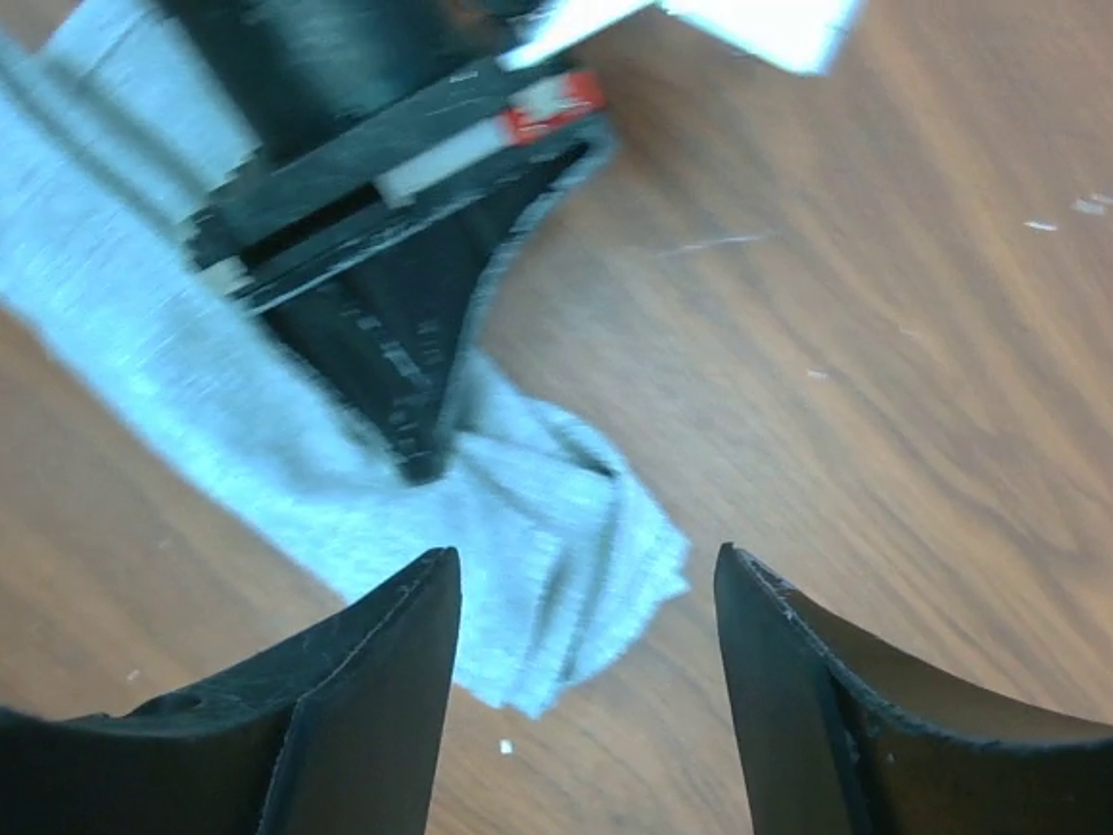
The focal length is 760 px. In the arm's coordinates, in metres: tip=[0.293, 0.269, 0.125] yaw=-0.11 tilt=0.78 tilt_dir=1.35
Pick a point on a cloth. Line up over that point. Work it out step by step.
Cloth: at (98, 139)
Where the gripper would land: (557, 497)
Error right in the picture ~ -0.134 m
Error up in the picture ~ 0.107 m
Picture right, in the arm's axes = (cos(yaw), sin(yaw)) = (cos(-0.11), sin(-0.11)) = (0.994, -0.110)
Picture up, in the arm's axes = (-sin(yaw), cos(yaw)) = (0.110, 0.994)
Move = error right * picture right + error up * picture up = -0.134 * (0.994, -0.110) + 0.107 * (0.110, 0.994) = (-0.121, 0.121) m
Goal = tip + move = (0.293, 0.269) + (-0.121, 0.121) = (0.172, 0.390) m
Length of the move = sqrt((-0.121)**2 + 0.121**2) = 0.171 m
Lined up before moving (within 0.02 m)? 0.171 >= 0.02, so no
